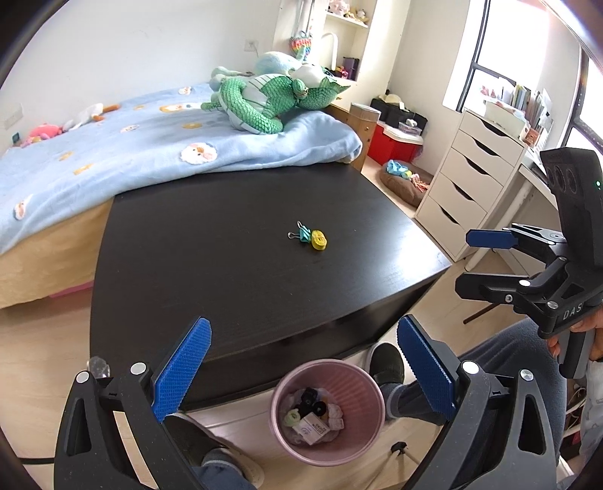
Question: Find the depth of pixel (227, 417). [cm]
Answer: about 45.4 centimeters

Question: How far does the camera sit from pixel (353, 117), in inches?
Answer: about 21.2 inches

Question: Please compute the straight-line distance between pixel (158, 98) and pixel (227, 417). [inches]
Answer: about 60.2 inches

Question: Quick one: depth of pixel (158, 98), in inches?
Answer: about 35.7 inches

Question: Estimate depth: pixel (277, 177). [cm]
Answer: about 48.0 centimeters

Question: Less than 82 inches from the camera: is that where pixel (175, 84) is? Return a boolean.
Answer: true

